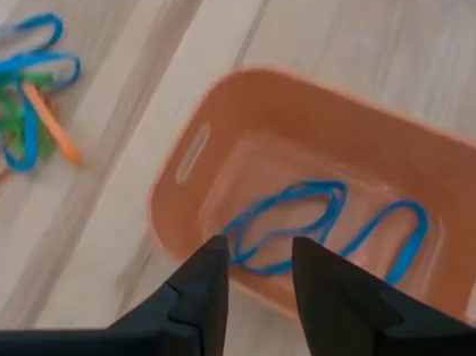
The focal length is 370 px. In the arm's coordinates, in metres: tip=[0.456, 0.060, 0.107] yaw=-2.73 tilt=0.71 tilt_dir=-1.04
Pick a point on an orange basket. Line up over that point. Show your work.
Orange basket: at (277, 130)
Where the gripper would land: (262, 284)
Error right in the picture ≈ 0.011 m
Error up in the picture ≈ 0.089 m
Picture right, in the arm's axes = (cos(yaw), sin(yaw)) = (cos(-2.73), sin(-2.73)) = (-0.916, -0.400)
Picture up, in the arm's axes = (-sin(yaw), cos(yaw)) = (0.400, -0.916)
Move = error right · picture right + error up · picture up = 0.011 · (-0.916, -0.400) + 0.089 · (0.400, -0.916) = (0.026, -0.086) m
Target = tip + move = (0.456, 0.060) + (0.026, -0.086) = (0.482, -0.026) m
Distance to move = √(0.026² + (-0.086)²) = 0.090 m
Lined up already (within 0.02 m)? 0.090 ≥ 0.02, so no
